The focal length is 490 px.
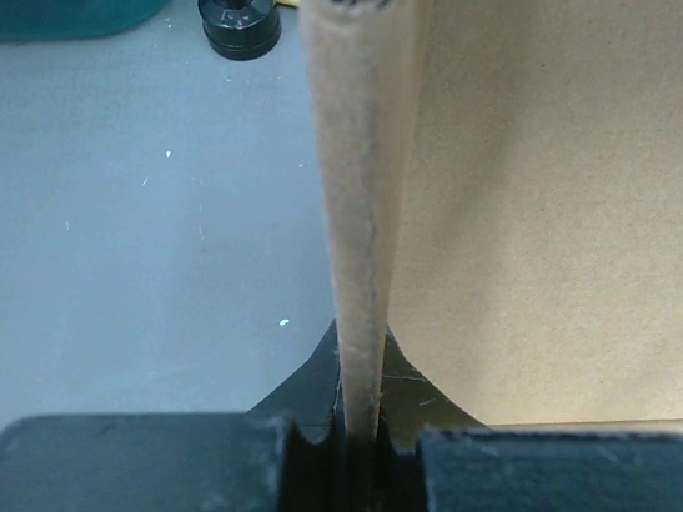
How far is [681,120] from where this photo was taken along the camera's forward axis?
0.112 meters

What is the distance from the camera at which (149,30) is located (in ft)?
0.909

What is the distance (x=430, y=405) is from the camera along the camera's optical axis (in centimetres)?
8.2

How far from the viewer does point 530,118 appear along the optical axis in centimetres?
11.5

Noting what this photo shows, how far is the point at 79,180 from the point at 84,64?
7.3 centimetres

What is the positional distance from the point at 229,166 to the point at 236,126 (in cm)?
2.3

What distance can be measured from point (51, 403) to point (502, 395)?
0.184 metres

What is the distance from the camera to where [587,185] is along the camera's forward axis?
12.4 cm

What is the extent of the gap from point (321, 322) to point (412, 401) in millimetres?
130

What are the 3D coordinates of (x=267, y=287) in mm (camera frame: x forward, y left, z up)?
(219, 33, -14)

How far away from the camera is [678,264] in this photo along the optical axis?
13.7 cm

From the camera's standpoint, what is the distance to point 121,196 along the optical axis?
240 millimetres

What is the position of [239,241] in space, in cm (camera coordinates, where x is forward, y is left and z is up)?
(22.8, 4.7, 0.7)

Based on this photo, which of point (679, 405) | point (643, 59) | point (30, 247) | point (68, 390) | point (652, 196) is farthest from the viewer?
point (30, 247)

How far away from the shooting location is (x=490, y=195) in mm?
127

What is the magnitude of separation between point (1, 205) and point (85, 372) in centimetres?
9.9

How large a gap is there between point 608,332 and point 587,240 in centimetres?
4.1

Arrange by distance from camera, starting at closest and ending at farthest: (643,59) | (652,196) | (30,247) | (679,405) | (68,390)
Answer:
(643,59) → (652,196) → (679,405) → (68,390) → (30,247)

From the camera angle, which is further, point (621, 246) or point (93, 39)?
point (93, 39)

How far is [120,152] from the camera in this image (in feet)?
0.818

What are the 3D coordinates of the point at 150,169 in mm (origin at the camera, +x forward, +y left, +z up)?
(245, 94, 43)
